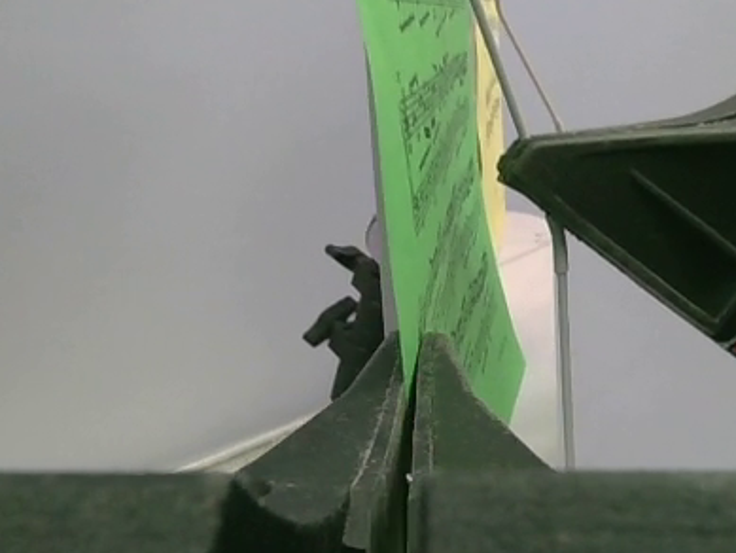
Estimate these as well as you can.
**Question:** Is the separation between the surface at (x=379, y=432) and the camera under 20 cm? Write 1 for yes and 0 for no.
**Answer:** 1

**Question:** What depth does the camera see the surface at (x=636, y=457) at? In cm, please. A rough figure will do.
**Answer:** 79

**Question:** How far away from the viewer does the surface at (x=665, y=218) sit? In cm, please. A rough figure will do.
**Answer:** 21

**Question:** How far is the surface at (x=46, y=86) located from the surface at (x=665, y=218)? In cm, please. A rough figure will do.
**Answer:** 52

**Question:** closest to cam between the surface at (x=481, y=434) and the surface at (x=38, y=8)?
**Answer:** surface at (x=481, y=434)

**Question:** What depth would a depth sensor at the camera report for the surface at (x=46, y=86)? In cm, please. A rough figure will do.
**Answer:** 59

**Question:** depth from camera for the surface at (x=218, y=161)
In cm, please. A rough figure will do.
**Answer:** 74

